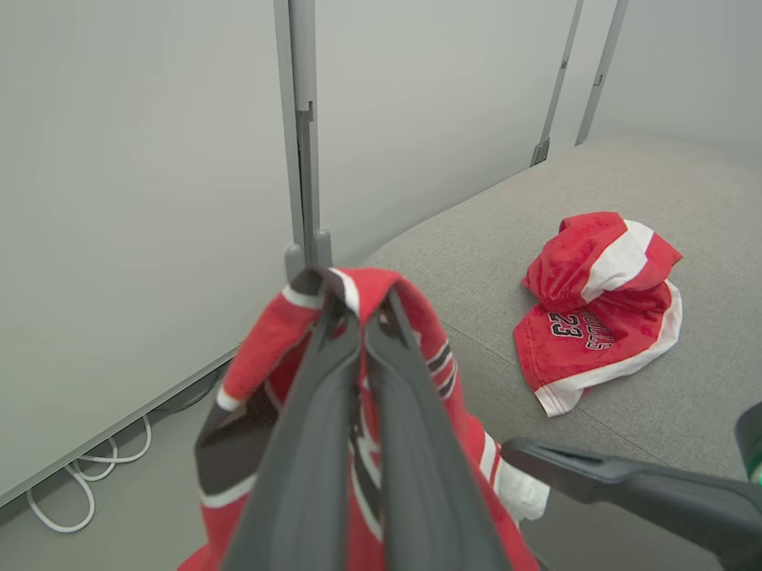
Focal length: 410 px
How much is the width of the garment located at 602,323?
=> 15.3 centimeters.
